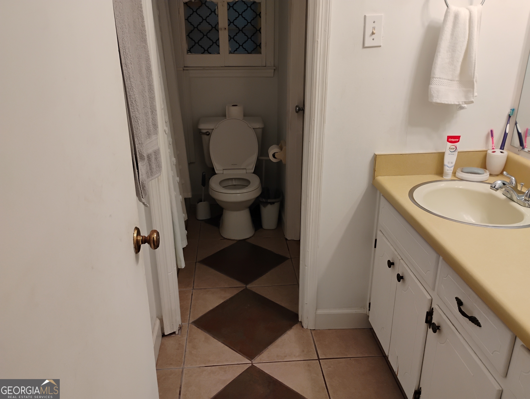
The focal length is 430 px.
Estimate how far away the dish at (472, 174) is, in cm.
179.3
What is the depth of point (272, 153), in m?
2.966
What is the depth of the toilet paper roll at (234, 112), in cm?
323.9
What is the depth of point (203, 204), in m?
3.250
